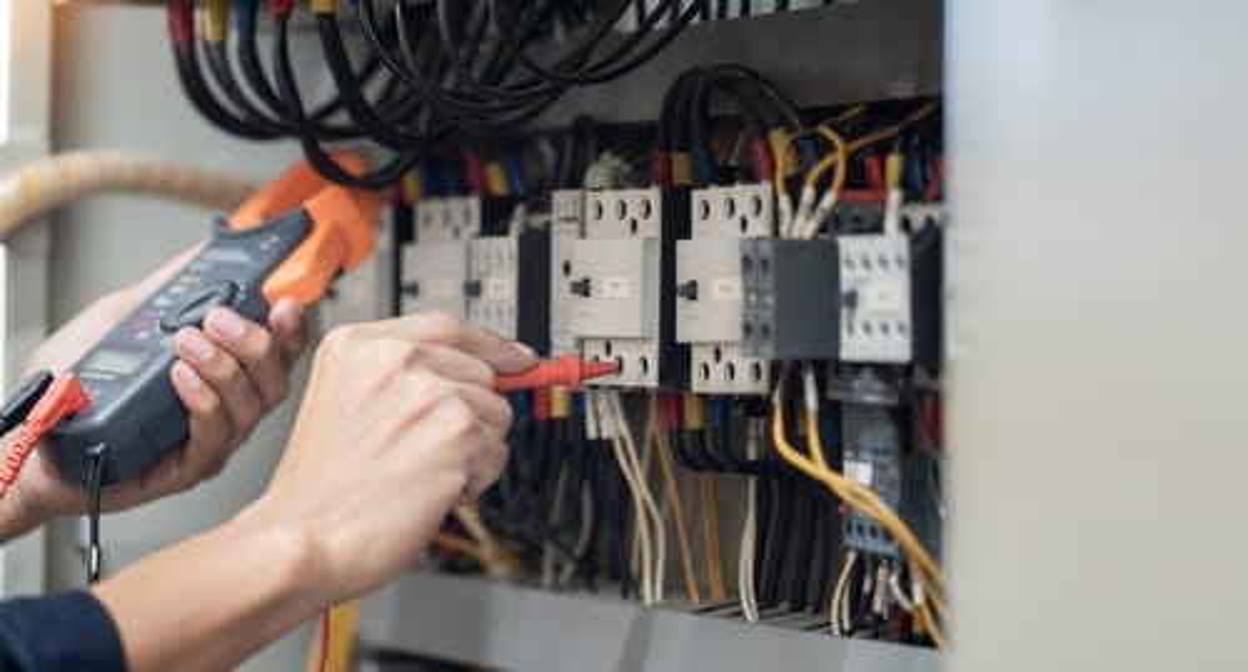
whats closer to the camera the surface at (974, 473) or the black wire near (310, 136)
the surface at (974, 473)
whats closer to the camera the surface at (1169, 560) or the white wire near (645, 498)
the surface at (1169, 560)
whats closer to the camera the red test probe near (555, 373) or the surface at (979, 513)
the surface at (979, 513)
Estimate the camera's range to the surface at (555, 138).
1521 mm
